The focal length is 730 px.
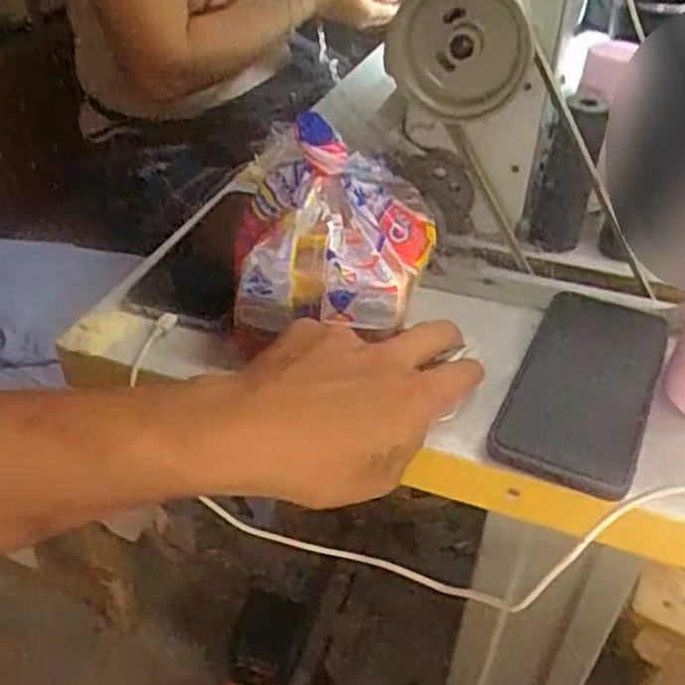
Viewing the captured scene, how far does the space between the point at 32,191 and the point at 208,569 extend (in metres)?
0.64

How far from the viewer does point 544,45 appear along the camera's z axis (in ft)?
1.62

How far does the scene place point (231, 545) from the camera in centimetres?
116.2

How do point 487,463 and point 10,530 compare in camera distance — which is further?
point 487,463

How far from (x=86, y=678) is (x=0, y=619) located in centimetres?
15.8

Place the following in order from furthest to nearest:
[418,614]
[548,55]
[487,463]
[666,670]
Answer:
[418,614] → [666,670] → [548,55] → [487,463]

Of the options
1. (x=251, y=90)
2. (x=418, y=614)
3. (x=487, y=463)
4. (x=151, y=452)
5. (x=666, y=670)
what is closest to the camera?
(x=151, y=452)

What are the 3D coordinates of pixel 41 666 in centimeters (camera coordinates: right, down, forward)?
(-42.7, 45.9, 103.4)

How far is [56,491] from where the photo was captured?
32.4 centimetres

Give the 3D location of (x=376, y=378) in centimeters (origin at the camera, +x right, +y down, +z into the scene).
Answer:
(1.7, 1.8, 35.8)

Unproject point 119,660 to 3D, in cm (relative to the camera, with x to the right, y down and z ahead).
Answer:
(-31.6, 45.1, 103.4)

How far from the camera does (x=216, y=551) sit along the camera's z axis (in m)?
1.17

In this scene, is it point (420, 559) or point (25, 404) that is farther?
point (420, 559)

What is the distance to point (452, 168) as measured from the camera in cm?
53.8

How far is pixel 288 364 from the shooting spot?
0.35m

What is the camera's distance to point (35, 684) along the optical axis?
3.355ft

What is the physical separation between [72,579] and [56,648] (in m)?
0.10

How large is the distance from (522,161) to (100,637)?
35.15 inches

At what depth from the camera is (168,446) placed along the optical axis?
31.7 centimetres

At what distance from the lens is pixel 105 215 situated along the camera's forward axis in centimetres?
102.2

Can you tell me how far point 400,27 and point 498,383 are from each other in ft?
0.82

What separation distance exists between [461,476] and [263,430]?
145 millimetres

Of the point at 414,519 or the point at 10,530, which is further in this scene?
the point at 414,519
